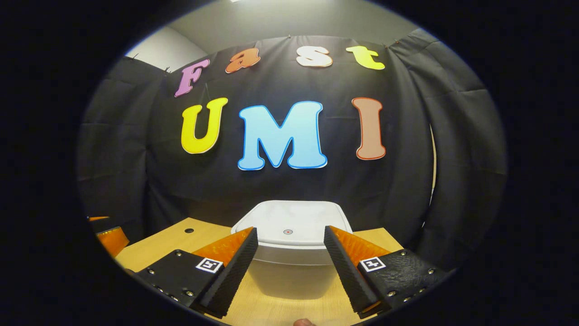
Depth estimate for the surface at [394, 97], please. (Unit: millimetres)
482 mm

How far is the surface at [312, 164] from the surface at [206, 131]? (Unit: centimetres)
50.7 cm

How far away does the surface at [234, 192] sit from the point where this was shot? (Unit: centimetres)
59.3 cm

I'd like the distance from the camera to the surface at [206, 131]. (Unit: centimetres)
57.0 cm

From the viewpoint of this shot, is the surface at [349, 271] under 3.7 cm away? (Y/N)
N

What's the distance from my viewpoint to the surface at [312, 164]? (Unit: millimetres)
522 mm

